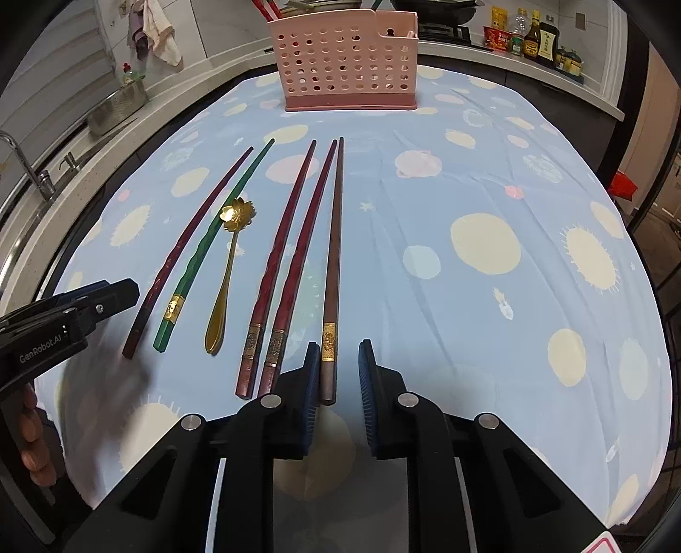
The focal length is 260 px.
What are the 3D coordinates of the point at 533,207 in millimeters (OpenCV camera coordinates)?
(159, -65, 169)

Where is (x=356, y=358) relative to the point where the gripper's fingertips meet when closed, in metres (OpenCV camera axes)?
(0.006, -0.001, -0.004)

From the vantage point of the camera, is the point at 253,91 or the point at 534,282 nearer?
the point at 534,282

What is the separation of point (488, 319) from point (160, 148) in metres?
0.506

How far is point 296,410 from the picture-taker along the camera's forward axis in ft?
0.247

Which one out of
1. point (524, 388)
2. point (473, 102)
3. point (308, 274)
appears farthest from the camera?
point (473, 102)

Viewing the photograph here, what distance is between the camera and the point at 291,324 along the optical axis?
13.8 centimetres

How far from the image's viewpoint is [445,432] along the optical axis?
0.061m

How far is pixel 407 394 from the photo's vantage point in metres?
0.078

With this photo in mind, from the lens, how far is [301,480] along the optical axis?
0.310 feet

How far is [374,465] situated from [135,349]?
16.5 cm

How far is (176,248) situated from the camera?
18.3 centimetres

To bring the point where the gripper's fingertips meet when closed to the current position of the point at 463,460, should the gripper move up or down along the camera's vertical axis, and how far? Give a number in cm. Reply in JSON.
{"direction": "down", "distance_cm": 1.8}

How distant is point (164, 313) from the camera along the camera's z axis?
0.495 feet

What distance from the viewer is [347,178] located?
201 millimetres

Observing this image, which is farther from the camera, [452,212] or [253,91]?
[253,91]

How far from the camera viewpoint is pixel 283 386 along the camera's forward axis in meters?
0.087

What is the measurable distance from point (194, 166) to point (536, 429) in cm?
38.3

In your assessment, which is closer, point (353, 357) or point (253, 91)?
point (353, 357)

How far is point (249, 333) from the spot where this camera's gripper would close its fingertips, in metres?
0.053

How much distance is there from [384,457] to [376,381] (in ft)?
0.095

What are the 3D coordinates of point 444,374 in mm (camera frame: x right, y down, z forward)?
(49, 43, 116)

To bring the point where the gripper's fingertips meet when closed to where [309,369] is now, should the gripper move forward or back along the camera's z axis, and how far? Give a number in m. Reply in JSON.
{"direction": "back", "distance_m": 0.032}

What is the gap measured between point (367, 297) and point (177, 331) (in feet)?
0.392

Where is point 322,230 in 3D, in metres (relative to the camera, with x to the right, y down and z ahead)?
(-0.013, -0.037, 0.173)

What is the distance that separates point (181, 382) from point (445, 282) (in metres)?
0.162

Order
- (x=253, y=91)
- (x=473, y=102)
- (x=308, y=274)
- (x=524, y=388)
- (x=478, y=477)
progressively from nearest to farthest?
(x=478, y=477) < (x=524, y=388) < (x=308, y=274) < (x=473, y=102) < (x=253, y=91)
